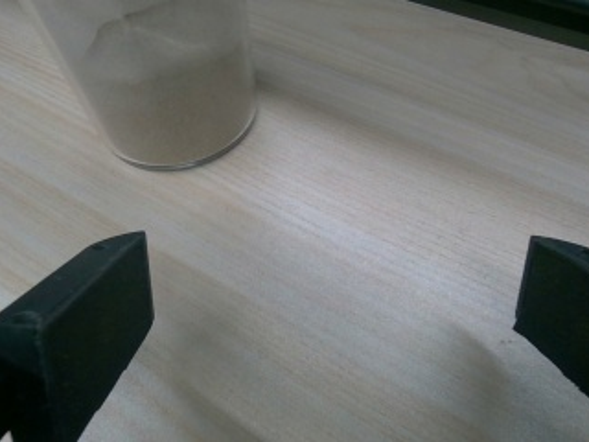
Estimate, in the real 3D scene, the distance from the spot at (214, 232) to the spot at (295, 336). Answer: 5.0 centimeters
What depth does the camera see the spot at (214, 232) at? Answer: 15.1 centimeters
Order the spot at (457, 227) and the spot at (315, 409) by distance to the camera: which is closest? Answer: the spot at (315, 409)
